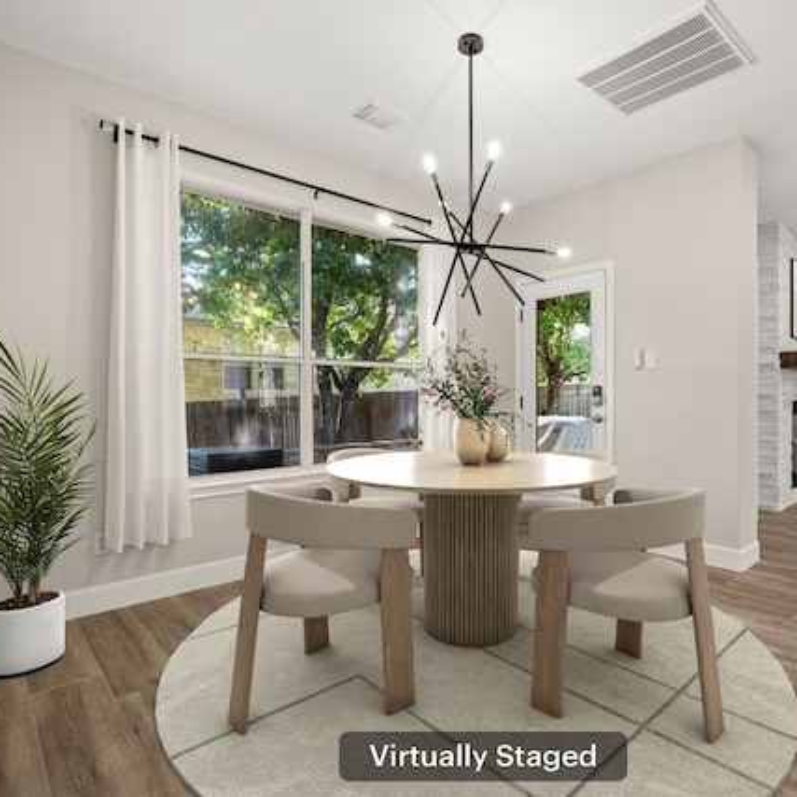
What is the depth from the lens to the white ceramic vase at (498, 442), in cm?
249.4
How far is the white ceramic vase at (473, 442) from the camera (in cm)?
239.6
